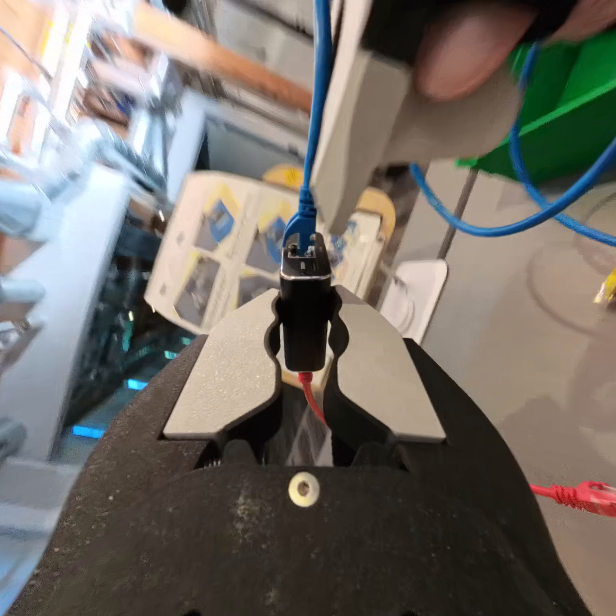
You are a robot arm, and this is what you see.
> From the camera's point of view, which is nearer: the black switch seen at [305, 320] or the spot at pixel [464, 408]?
spot at pixel [464, 408]
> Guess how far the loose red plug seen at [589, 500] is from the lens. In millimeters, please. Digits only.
174
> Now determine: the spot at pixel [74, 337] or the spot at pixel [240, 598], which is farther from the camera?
spot at pixel [74, 337]
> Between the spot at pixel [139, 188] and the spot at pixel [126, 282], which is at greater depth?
spot at pixel [126, 282]
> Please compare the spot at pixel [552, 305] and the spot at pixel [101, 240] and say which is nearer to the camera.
spot at pixel [552, 305]
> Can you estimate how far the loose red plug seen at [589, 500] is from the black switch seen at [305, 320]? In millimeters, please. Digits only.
235
